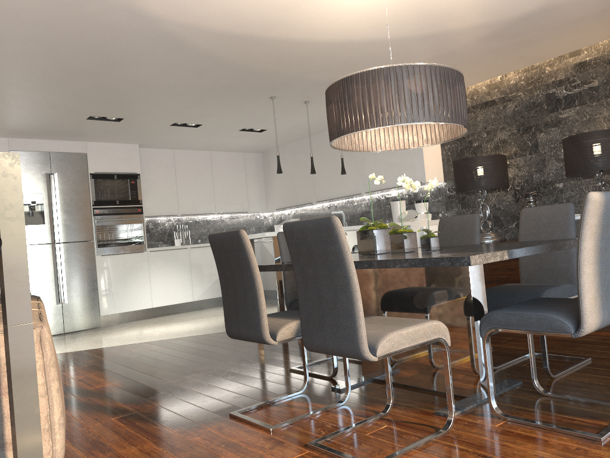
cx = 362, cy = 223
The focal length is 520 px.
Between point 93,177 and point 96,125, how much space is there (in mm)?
1092

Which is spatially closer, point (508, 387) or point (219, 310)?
point (508, 387)

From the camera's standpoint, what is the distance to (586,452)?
6.38 ft

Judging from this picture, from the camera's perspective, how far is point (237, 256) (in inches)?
100

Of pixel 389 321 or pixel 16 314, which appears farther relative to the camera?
pixel 389 321

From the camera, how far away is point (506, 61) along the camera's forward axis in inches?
208

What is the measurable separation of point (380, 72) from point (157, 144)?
19.3 ft

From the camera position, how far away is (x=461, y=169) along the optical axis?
5705 millimetres

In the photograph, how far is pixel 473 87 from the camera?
6.27 meters

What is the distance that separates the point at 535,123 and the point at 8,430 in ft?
17.3

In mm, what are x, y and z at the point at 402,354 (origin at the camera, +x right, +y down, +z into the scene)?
(226, 744, 2986)

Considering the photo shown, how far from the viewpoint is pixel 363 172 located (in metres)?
7.28

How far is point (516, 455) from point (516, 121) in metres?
4.55

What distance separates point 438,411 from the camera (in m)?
2.49

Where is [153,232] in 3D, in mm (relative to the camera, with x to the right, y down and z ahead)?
(-3250, 141, 8140)

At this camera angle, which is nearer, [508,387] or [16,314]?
[16,314]

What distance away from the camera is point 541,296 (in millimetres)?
2858

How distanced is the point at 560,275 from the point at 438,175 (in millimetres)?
3507

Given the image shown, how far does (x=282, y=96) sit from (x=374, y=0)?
2357 mm

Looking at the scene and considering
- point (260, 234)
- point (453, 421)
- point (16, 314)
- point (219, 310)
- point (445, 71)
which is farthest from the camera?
point (219, 310)

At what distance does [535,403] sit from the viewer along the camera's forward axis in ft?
8.26

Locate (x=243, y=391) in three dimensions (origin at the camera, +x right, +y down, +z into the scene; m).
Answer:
(-0.73, 1.03, 3.21)

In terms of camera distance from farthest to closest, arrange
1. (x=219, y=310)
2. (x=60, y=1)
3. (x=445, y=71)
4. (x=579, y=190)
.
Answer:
1. (x=219, y=310)
2. (x=579, y=190)
3. (x=60, y=1)
4. (x=445, y=71)
